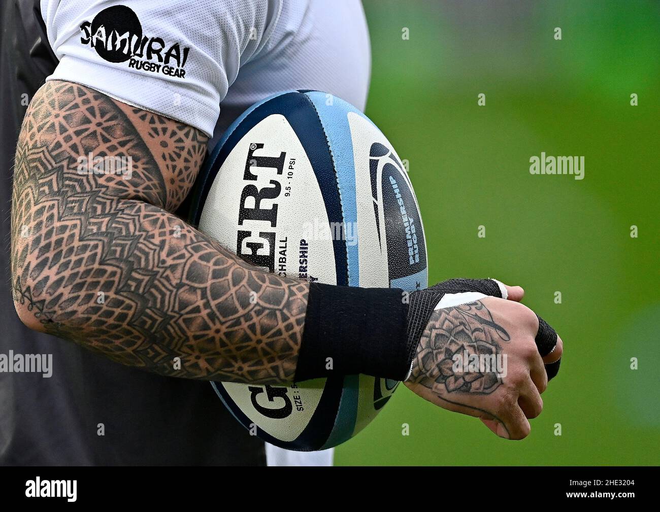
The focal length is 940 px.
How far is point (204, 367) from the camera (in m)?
0.690
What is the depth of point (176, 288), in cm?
67.0
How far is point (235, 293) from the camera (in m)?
0.680
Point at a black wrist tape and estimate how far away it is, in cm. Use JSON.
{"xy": [354, 333], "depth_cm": 67.7}
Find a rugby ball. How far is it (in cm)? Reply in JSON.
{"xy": [310, 233], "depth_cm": 74.8}
